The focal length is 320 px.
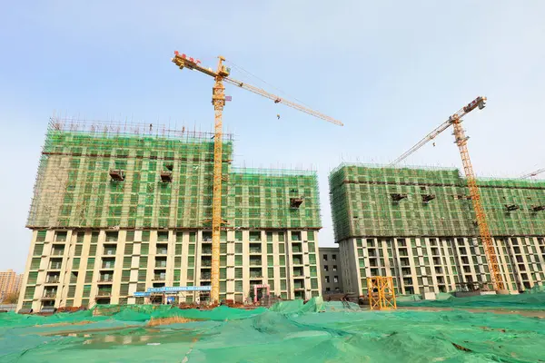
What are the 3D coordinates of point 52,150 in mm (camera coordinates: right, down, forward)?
(-51705, -7356, 74500)

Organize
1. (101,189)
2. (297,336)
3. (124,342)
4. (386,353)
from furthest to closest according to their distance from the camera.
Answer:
(101,189) > (124,342) > (297,336) > (386,353)

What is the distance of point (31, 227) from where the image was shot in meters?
68.4

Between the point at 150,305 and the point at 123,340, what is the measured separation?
94.1 feet

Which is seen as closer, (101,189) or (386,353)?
(386,353)

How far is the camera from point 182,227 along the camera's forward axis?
243ft

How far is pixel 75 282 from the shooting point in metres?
67.2

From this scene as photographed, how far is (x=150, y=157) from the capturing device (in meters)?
79.1

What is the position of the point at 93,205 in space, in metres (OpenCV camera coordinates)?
(-40.80, 5.47, 72.19)

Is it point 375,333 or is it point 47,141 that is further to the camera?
point 47,141

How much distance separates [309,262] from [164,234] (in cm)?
3527

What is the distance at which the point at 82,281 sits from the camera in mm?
67125

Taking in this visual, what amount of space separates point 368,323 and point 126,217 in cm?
6506

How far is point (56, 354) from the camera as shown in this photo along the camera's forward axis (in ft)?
41.3

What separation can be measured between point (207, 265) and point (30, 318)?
129ft

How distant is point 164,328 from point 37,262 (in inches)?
2247

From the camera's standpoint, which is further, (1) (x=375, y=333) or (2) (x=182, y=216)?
(2) (x=182, y=216)

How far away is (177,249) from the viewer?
73.9m

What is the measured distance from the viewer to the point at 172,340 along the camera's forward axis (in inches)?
751

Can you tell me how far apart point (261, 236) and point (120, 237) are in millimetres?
32201

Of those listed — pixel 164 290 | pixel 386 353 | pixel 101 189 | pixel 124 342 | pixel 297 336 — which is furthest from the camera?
pixel 101 189

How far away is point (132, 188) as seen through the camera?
247ft

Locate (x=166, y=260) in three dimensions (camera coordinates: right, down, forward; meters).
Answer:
(-23.82, 17.89, 71.44)
